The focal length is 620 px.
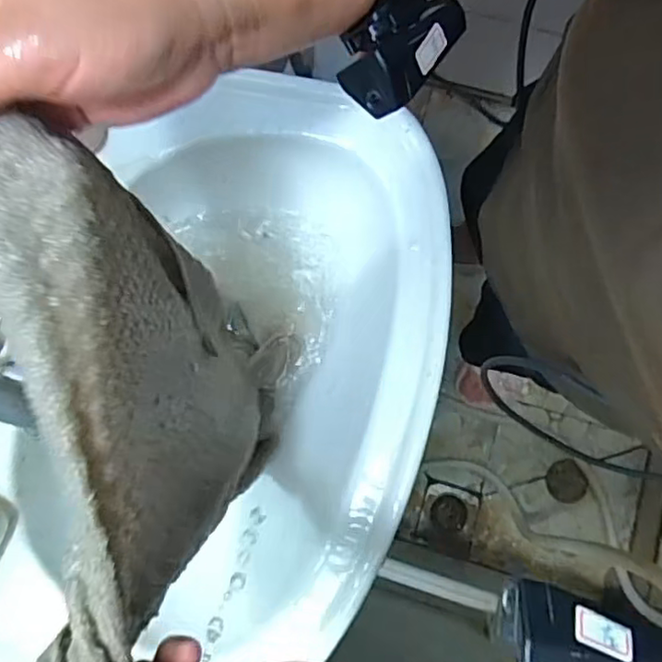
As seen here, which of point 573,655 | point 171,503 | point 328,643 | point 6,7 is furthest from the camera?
point 328,643

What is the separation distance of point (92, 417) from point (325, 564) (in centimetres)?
30.4

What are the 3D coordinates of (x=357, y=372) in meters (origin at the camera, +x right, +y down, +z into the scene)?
(0.023, 0.032, 0.536)

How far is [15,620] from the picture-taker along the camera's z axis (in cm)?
48.1

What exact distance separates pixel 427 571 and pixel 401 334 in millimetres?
514

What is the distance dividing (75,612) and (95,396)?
76mm

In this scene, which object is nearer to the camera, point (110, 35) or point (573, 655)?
point (110, 35)

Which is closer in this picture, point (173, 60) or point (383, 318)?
point (173, 60)

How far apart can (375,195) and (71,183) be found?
1.125ft

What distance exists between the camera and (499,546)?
4.173 feet

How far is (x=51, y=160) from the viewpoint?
0.202 meters

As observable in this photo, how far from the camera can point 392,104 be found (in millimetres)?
275

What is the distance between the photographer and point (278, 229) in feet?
1.877

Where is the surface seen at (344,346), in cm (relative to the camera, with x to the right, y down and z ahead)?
(1.2, 1.1, 55.2)

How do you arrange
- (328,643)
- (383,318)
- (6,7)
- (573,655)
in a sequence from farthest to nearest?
(383,318) → (328,643) → (573,655) → (6,7)

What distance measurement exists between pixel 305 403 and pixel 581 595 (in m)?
0.956

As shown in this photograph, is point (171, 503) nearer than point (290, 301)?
Yes

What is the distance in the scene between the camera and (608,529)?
47.90 inches

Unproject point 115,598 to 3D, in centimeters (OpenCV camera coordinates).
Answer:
(-7.6, 9.3, 24.2)

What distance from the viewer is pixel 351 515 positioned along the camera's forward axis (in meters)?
0.493

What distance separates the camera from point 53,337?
0.712 feet

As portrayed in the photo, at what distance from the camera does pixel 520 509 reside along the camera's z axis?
1246mm

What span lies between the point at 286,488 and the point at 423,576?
1.489 ft
